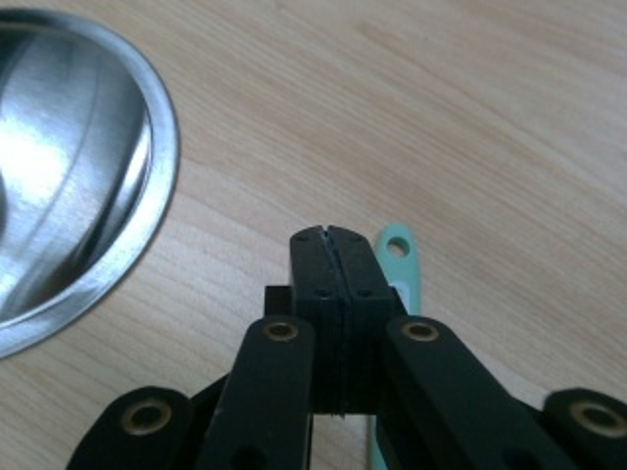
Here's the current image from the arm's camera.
**Question:** What's the range from the camera to the spot at (277, 202) (cm)? Reply in plain English.
**Answer:** 15.2 centimetres from the camera.

**Question:** What's the depth to the spot at (114, 371) (cm)? Reply in plain English.
**Answer:** Approximately 12.7 centimetres.

**Question:** From where this photo was taken, how far away is the spot at (214, 277) (cm)? Reply in plain English.
**Answer:** Roughly 14.1 centimetres.

